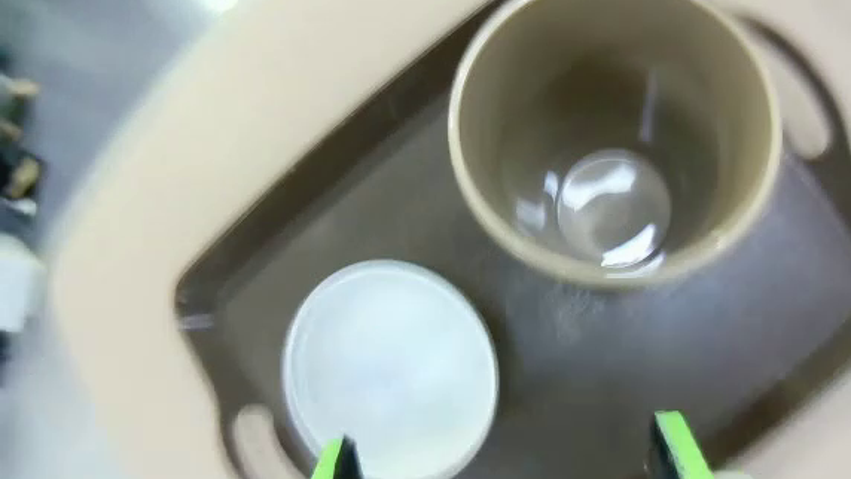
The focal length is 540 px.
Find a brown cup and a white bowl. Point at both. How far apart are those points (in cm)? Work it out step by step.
Brown cup: pixel (613, 125), depth ~ 25.6 cm
White bowl: pixel (390, 375), depth ~ 28.1 cm
Offset across the image ~ 17.2 cm
Depth offset = 28.1 - 25.6 = 2.5 cm
Distance = sqrt(offset across the image**2 + depth offset**2) = sqrt(17.2**2 + 2.5**2) = 17.4 cm
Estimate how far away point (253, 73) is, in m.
0.320
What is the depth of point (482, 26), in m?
0.299
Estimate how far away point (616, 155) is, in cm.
27.1
